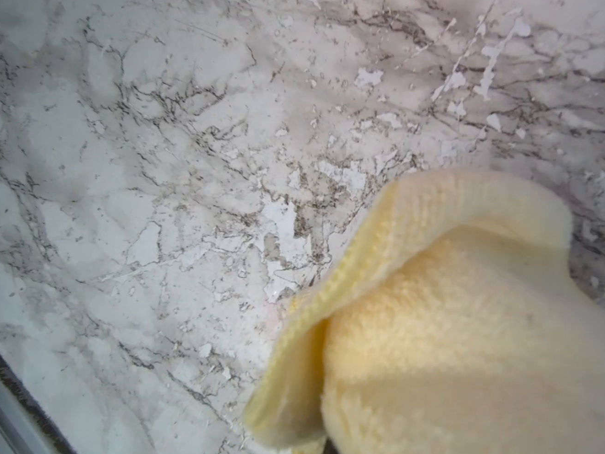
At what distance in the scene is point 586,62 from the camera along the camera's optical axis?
0.421ft

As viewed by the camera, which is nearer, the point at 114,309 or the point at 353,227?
the point at 353,227

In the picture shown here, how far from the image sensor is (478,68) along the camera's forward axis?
14.9cm

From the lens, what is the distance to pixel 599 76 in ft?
0.411

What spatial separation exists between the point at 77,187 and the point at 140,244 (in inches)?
2.88

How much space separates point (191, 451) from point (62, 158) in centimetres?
21.3

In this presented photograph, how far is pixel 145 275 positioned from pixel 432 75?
20.5cm

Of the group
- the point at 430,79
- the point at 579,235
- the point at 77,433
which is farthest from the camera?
the point at 77,433

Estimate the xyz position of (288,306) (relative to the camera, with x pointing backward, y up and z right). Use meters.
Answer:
(-0.172, -0.041, -0.006)

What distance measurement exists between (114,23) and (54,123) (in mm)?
83

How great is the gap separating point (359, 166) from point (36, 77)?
10.96 inches

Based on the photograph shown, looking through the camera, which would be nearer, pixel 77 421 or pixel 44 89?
pixel 77 421

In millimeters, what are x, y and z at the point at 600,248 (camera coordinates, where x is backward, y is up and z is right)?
(-115, -9, 132)

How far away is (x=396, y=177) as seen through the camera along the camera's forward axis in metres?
0.158

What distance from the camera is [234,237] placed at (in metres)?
0.193

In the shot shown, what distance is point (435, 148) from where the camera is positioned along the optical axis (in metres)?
0.152

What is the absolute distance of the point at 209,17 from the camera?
9.02 inches

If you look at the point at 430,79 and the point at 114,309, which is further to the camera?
the point at 114,309

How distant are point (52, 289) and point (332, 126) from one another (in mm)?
220

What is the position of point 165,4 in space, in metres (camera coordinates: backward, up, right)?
(-0.248, 0.147, -0.093)

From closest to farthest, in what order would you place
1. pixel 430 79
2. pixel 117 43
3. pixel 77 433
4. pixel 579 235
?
pixel 579 235 < pixel 430 79 < pixel 77 433 < pixel 117 43

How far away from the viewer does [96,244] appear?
237 millimetres

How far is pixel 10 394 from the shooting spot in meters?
0.243
